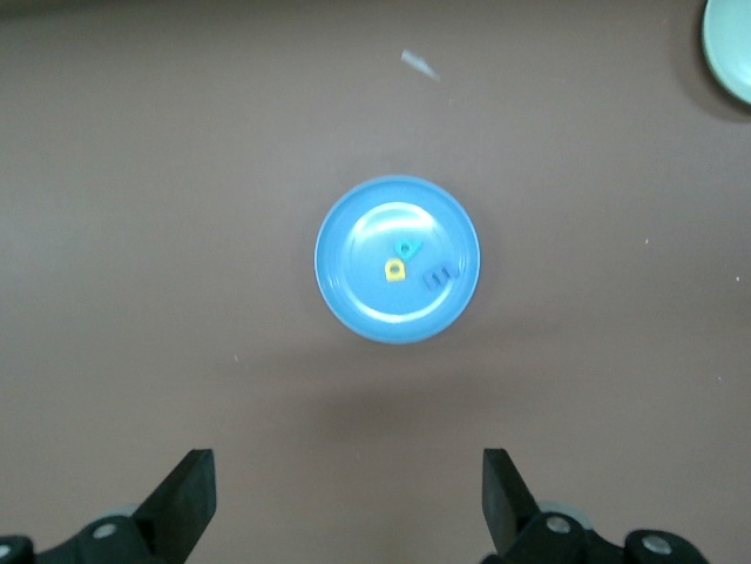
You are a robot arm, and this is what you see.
From the tips of the fingers, how far forward along the approach axis is the blue plate at (397, 247)? Answer in a sentence.

Moving straight along its axis, the tool tip reaches the level of the blue plate at (397, 247) after 40.1 cm.

Which side would I find the blue plate at (397, 247) on relative to my fingers, left or right? Answer in a sentence.

To line up with the blue plate at (397, 247), the gripper must shift right.

Please tell me how far I should go up or down in the gripper's own frame to center on the blue plate at (397, 247). Answer in a sentence.

In end-effector coordinates, the vertical delta from the gripper's pointing axis to the blue plate at (397, 247) is 7.6 cm up.

